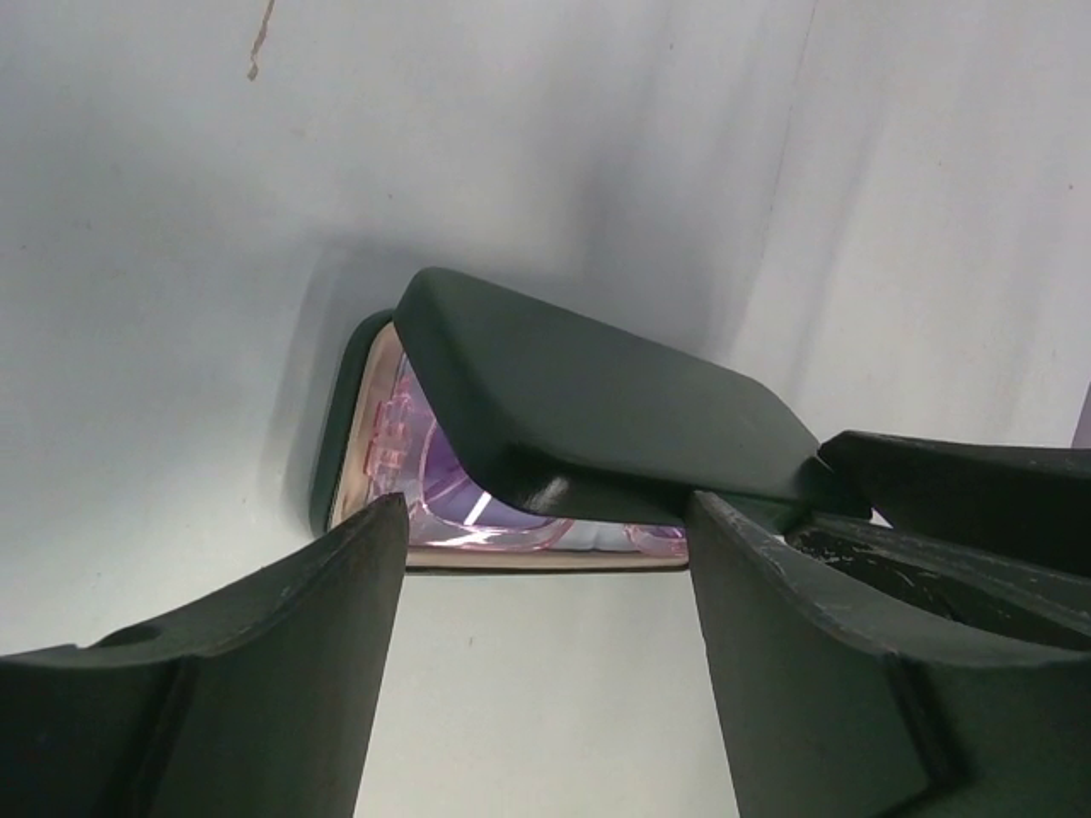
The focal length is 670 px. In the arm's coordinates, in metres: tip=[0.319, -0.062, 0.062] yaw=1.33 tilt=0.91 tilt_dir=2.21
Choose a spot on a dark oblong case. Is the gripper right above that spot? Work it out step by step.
Dark oblong case: pixel (333, 462)
Going straight down, the gripper lands at: (543, 493)
Gap right in the picture ~ -0.027 m
Gap up in the picture ~ 0.000 m
Picture right, in the arm's axes = (cos(yaw), sin(yaw)) = (cos(1.33), sin(1.33)) = (0.238, 0.971)
Picture up, in the arm's axes = (-sin(yaw), cos(yaw)) = (-0.971, 0.238)
Move = gap right * picture right + gap up * picture up = -0.027 * (0.238, 0.971) + 0.000 * (-0.971, 0.238) = (-0.006, -0.026) m
Target = tip + move = (0.319, -0.062) + (-0.006, -0.026) = (0.313, -0.088) m
Distance to move = sqrt((-0.006)**2 + (-0.026)**2) = 0.027 m
Lined up (within 0.02 m)? 0.027 >= 0.02, so no
